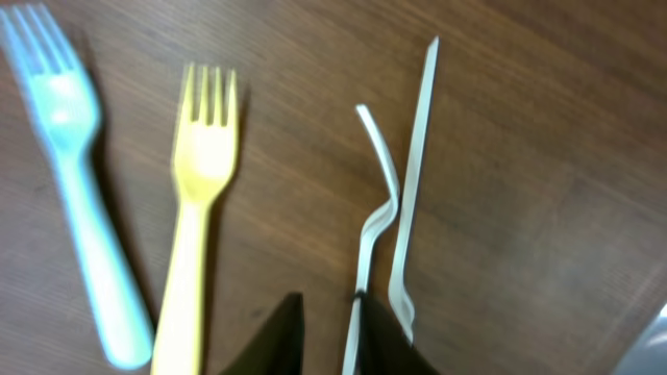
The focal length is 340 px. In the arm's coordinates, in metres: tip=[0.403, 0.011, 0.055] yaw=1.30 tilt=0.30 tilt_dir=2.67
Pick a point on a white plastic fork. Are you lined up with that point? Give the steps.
White plastic fork: pixel (380, 219)
Spot straight below the gripper: (323, 236)
Offset right in the image ≈ 0.028 m
Offset up in the image ≈ 0.008 m
Image right, in the arm's axes = (cos(yaw), sin(yaw)) = (cos(1.30), sin(1.30)) = (0.267, 0.964)
Image up, in the arm's axes = (-sin(yaw), cos(yaw)) = (-0.964, 0.267)
Move = offset right × image right + offset up × image up = 0.028 × (0.267, 0.964) + 0.008 × (-0.964, 0.267) = (0.000, 0.029) m
Target = tip + move = (0.403, 0.011) + (0.000, 0.029) = (0.403, 0.040) m
Distance to move = √(0.000² + 0.029²) = 0.029 m
Lined up (within 0.02 m)? 0.029 ≥ 0.02, so no
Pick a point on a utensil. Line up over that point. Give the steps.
Utensil: pixel (401, 303)
Spot straight below the gripper: (323, 236)
Offset right in the image ≈ 0.040 m
Offset up in the image ≈ -0.036 m
Image right, in the arm's axes = (cos(yaw), sin(yaw)) = (cos(1.30), sin(1.30)) = (0.267, 0.964)
Image up, in the arm's axes = (-sin(yaw), cos(yaw)) = (-0.964, 0.267)
Move = offset right × image right + offset up × image up = 0.040 × (0.267, 0.964) + (-0.036) × (-0.964, 0.267) = (0.045, 0.029) m
Target = tip + move = (0.403, 0.011) + (0.045, 0.029) = (0.448, 0.040) m
Distance to move = √(0.045² + 0.029²) = 0.054 m
Lined up before moving (within 0.02 m)? 0.054 ≥ 0.02, so no
